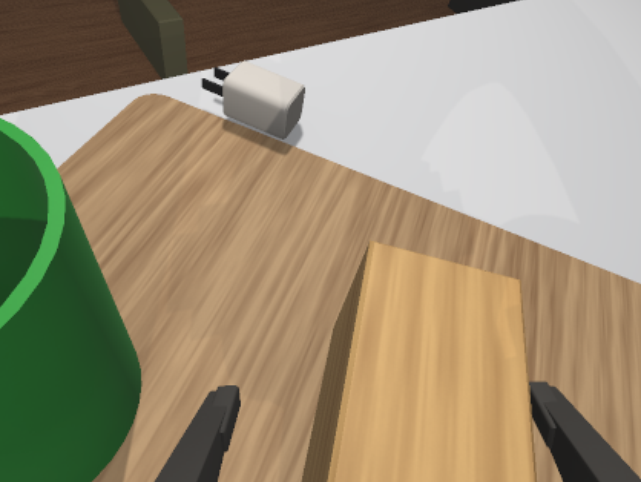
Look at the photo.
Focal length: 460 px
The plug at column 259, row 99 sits 24.4 centimetres from the camera.
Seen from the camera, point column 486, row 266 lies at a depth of 23.4 centimetres.
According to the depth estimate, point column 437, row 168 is 27.3 centimetres from the camera.
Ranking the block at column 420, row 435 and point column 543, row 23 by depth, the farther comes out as point column 543, row 23.
